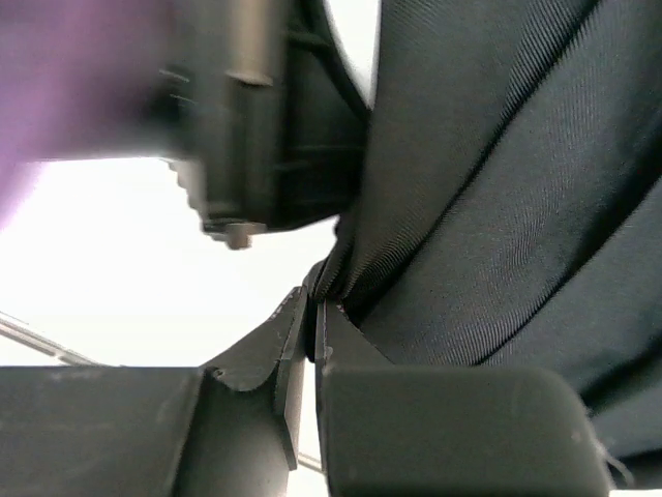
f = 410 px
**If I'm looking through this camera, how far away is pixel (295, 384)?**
99 mm.

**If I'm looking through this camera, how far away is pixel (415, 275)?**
154 mm.

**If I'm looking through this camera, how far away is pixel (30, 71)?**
100 mm.

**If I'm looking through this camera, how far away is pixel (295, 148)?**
139 mm.

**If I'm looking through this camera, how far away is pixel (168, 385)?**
34 mm.

